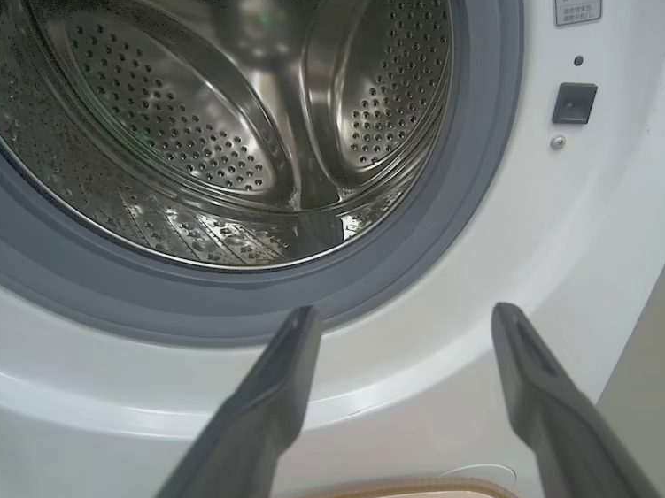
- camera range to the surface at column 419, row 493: 369 millimeters.
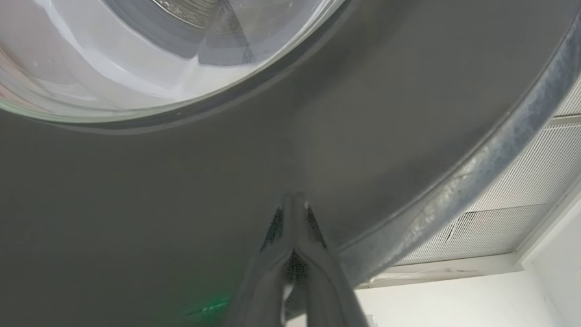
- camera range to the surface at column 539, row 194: 2013 millimeters.
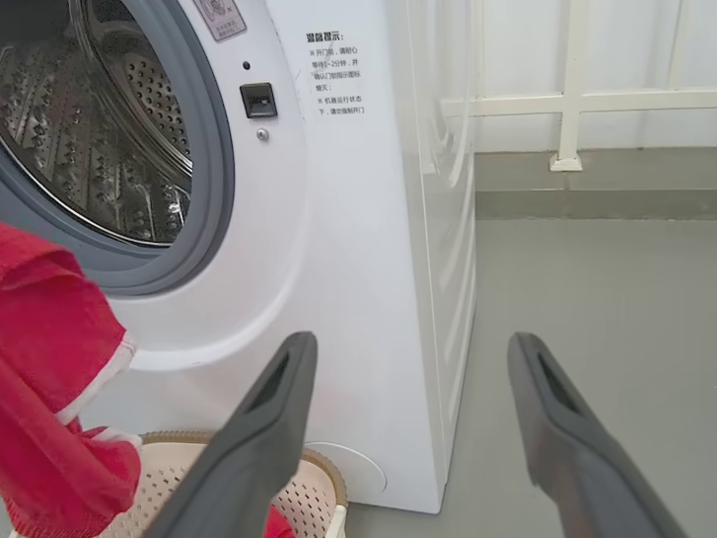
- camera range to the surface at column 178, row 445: 512 millimeters.
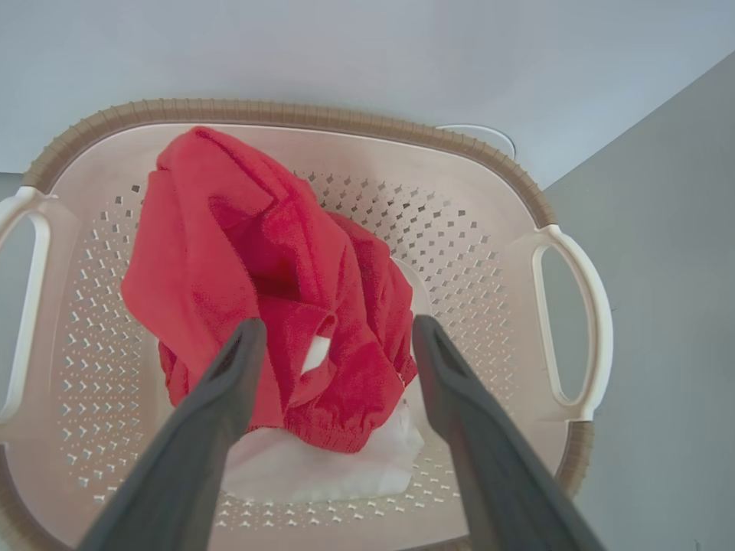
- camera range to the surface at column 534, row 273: 205 millimeters.
